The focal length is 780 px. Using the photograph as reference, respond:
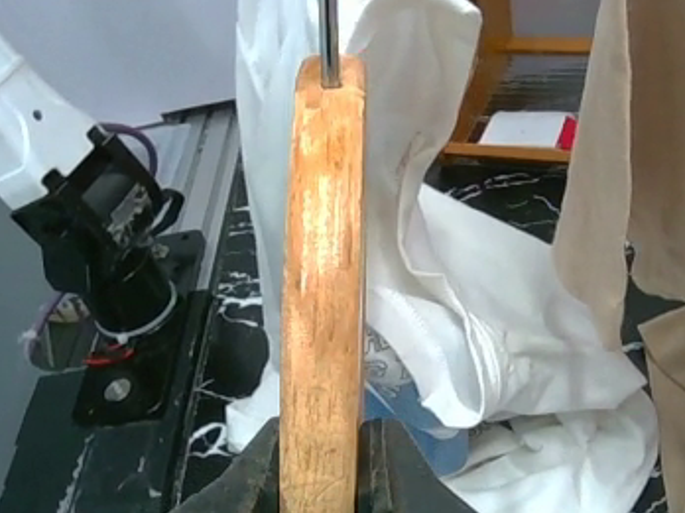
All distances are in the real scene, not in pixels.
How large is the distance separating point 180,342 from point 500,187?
0.279 m

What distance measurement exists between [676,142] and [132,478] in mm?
385

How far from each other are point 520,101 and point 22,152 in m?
0.419

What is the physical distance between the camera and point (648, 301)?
0.497m

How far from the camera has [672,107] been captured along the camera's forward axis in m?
0.265

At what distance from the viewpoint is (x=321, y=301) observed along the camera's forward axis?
105 millimetres

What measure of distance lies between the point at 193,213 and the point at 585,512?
454 mm

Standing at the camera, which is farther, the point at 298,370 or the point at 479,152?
the point at 479,152

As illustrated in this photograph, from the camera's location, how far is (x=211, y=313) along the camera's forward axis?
599mm

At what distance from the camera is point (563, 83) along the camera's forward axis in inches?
27.77

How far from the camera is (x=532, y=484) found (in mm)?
387

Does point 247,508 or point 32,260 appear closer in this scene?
point 247,508

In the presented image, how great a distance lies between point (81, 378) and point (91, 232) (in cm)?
13.2

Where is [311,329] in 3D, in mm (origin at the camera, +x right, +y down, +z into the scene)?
(-4, 10, 105)

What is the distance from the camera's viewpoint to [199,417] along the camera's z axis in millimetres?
521

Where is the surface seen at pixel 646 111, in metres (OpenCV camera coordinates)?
(0.107, -0.051, 0.274)

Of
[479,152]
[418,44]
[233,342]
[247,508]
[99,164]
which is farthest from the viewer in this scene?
[479,152]

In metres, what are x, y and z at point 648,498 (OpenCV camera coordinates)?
(0.162, 0.128, 0.391)

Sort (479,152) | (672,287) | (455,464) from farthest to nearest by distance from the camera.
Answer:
(479,152) > (455,464) > (672,287)

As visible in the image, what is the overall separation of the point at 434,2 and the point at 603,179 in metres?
0.082

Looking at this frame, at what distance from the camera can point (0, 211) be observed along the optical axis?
80.0cm

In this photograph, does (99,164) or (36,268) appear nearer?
(99,164)

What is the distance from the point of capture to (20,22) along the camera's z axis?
797 millimetres
